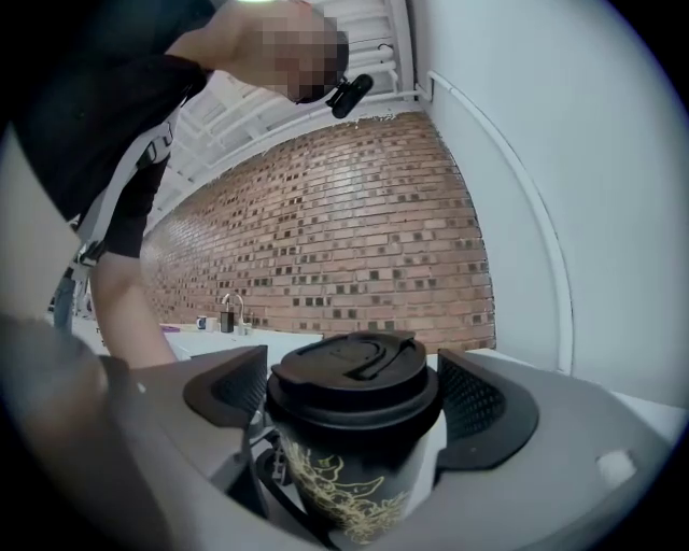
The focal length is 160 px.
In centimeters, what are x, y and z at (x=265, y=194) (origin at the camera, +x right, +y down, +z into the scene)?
(-64.3, -60.4, 110.6)

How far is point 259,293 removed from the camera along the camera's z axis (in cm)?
92.3

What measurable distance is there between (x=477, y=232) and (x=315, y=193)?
0.949 m

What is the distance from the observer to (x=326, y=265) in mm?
846

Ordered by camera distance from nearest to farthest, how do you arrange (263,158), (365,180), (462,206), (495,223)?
1. (495,223)
2. (462,206)
3. (365,180)
4. (263,158)

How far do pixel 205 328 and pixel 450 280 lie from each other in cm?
147.4

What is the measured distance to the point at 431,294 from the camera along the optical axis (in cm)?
69.1

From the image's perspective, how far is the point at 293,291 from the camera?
0.865 m

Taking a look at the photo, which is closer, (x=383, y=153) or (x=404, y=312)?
(x=404, y=312)

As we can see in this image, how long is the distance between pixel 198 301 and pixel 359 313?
1365mm

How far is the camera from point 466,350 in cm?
60.0

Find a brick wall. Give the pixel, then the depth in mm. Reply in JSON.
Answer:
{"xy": [346, 237], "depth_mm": 850}

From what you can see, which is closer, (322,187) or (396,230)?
(396,230)

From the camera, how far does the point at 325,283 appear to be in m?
0.827

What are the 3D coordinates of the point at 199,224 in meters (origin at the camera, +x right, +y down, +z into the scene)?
(-1.580, -0.513, 1.336)

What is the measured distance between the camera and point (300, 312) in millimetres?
829

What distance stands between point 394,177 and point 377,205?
0.220m

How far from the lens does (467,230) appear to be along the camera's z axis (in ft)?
2.288
